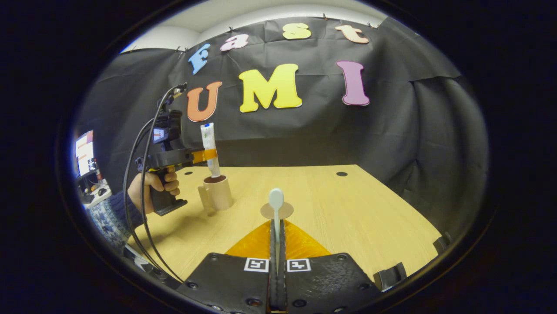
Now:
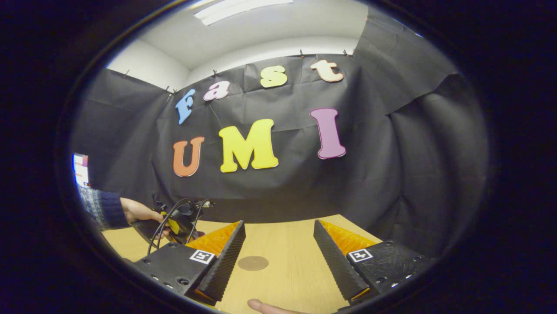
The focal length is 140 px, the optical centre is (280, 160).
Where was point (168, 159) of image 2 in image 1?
[181, 108]
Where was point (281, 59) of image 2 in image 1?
[304, 18]
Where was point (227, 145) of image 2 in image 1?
[248, 87]
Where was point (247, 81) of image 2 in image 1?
[268, 34]
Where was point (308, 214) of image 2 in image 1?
[327, 160]
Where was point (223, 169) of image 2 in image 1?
[242, 109]
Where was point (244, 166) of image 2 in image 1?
[266, 105]
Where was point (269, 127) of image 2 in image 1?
[293, 71]
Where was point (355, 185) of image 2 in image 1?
[375, 137]
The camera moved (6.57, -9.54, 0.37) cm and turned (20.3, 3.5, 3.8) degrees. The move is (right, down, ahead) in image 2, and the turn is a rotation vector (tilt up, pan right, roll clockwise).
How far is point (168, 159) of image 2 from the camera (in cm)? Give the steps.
Same point in image 1: (181, 108)
Lens distortion: too large to triangulate
Depth ~ 86.4 cm
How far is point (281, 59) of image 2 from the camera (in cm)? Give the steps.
Same point in image 1: (304, 18)
Lens distortion: too large to triangulate
Depth ~ 91.7 cm
